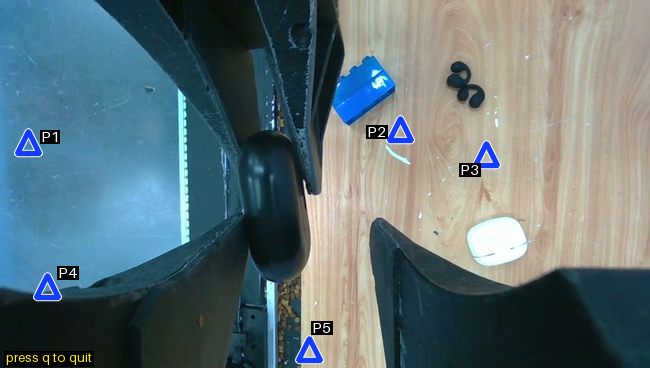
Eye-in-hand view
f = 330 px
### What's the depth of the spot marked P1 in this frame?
~47.5 cm

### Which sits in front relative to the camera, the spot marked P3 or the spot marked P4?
the spot marked P3

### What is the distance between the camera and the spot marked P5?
~40.7 cm

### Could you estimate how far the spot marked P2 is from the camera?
~36.3 cm

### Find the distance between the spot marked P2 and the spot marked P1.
~52.6 cm

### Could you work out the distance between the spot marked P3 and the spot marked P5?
~31.0 cm

